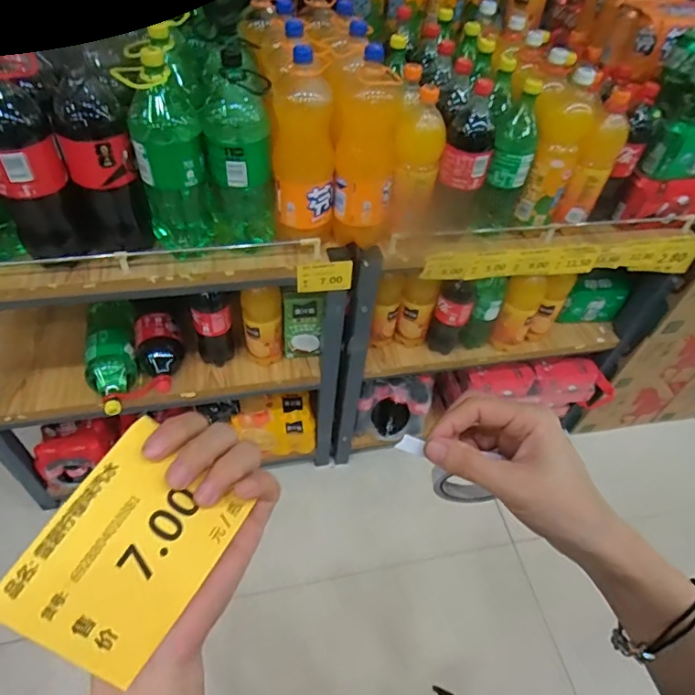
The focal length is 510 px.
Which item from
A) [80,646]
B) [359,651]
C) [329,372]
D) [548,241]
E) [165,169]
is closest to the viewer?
[80,646]

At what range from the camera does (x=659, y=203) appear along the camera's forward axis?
3.603ft

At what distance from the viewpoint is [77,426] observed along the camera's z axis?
4.281ft

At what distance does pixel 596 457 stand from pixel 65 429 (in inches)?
69.67

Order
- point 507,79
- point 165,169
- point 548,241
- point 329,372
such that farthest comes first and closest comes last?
point 329,372 > point 548,241 > point 507,79 > point 165,169

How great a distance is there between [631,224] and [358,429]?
882mm

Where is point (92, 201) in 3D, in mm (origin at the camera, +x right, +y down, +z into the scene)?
(-417, -239, 834)

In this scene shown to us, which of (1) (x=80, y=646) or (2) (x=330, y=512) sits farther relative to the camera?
(2) (x=330, y=512)

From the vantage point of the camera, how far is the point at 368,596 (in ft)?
4.718

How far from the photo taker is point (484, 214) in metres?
1.013

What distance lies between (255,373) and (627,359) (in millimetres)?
1074

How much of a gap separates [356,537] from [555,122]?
121.1cm

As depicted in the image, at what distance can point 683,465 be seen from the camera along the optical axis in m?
1.759

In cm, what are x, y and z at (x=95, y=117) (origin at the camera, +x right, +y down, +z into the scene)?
(-37.4, -34.1, 75.5)

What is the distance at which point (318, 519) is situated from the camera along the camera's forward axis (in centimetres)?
156.0

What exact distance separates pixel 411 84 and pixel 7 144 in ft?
2.125

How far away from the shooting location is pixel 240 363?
1.218 meters

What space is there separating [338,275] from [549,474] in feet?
2.441

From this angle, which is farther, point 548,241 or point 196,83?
point 548,241

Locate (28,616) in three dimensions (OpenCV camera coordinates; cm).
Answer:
(-14.1, 11.9, 22.5)

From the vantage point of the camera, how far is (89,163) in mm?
775

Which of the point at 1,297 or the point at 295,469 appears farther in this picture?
the point at 295,469

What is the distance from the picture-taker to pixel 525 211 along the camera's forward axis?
102.6cm
